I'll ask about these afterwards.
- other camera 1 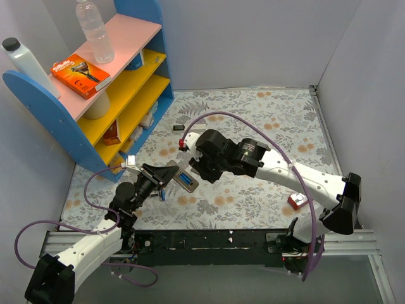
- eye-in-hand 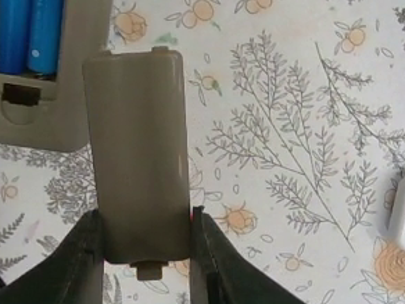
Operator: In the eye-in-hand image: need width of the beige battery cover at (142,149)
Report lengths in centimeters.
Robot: roughly 2.3 cm
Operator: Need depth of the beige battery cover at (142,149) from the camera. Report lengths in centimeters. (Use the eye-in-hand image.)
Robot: Its depth is about 13.5 cm.
